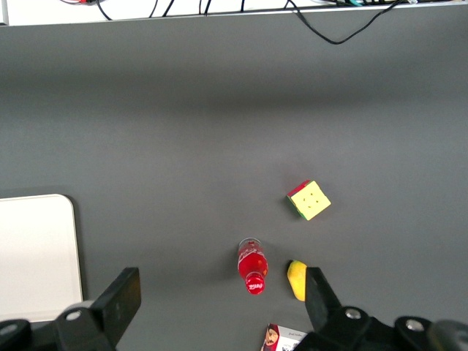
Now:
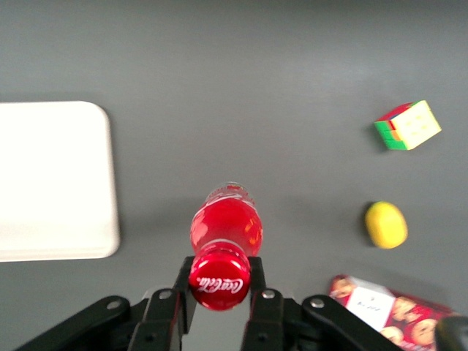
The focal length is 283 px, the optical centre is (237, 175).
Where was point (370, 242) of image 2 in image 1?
[293, 295]
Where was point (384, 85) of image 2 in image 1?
[290, 166]
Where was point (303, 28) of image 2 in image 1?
[221, 127]
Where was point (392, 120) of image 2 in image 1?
[292, 197]
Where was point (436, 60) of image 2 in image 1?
[331, 143]
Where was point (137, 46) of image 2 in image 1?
[96, 150]
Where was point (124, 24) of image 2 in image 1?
[86, 135]
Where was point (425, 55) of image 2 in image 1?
[321, 140]
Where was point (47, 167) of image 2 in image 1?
[27, 246]
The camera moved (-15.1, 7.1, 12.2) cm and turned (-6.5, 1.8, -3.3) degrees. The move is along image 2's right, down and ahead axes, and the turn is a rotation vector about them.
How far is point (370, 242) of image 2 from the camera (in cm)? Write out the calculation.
Match in image 1: (293, 295)
Lens distortion: small
Corrected for the turn = (293, 295) rotated by (6.5, -1.8, 3.3) degrees = (276, 261)
Shift in x = 276 − 370 = -94 px
Pixels from centre = 276 − 237 = 39 px
Depth = (focal length × move right − pixels from centre × move ahead) / shift = (283 × (-15.1) − 39 × 12.2) / (-94) = (-4273.3 − 475.8) / (-94) = -4749.1 / (-94) = 50.5 cm
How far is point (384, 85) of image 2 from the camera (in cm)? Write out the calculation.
Match in image 1: (290, 166)
Lens distortion: small
Corrected for the turn = (290, 166) rotated by (6.5, -1.8, 3.3) degrees = (283, 137)
Shift in x = 283 − 384 = -101 px
Pixels from centre = 283 − 237 = 46 px
Depth = (focal length × move right − pixels from centre × move ahead) / shift = (283 × (-15.1) − 46 × 12.2) / (-101) = (-4273.3 − 561.2) / (-101) = -4834.5 / (-101) = 47.9 cm
